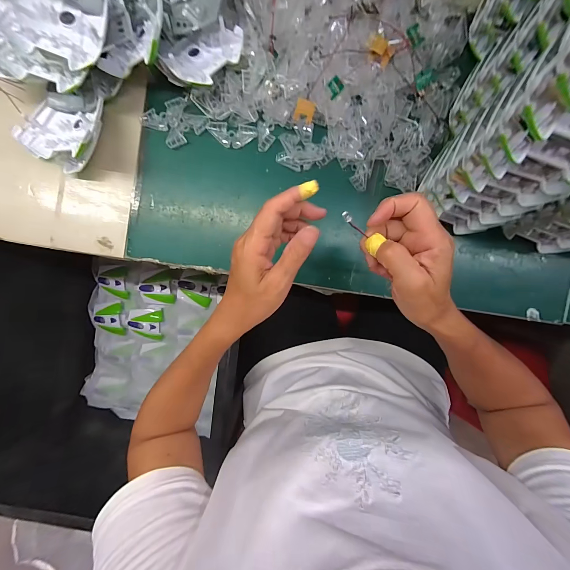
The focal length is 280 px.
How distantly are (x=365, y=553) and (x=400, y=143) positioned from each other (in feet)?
1.419

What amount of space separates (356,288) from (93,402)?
2.633 feet

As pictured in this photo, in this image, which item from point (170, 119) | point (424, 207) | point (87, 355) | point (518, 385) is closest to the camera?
point (424, 207)

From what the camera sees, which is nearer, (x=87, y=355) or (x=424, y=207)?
(x=424, y=207)

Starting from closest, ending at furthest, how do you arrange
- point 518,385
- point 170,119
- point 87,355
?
point 518,385, point 170,119, point 87,355

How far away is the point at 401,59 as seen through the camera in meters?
0.356

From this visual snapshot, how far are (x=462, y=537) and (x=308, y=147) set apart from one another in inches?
16.49

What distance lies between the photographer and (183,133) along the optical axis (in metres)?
0.390

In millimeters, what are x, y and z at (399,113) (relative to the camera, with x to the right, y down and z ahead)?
(152, -229, 368)

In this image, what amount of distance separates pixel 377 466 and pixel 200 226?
36.0 cm

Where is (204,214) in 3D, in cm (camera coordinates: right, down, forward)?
(-11.7, -10.3, 40.1)

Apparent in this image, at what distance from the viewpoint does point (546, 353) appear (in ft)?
1.927

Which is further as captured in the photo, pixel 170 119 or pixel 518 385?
pixel 170 119

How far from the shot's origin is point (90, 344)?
780 mm

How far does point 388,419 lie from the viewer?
0.342 meters

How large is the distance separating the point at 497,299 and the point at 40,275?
0.825 metres

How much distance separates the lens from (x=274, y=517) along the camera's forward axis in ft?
0.745

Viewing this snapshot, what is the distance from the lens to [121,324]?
74.6cm

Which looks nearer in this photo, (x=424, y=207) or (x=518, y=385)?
(x=424, y=207)

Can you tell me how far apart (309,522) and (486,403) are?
255mm

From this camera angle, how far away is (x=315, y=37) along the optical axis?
0.356 metres

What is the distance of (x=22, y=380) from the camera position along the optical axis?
1.806ft

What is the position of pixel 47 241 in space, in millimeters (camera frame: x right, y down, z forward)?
(-350, -64, 406)
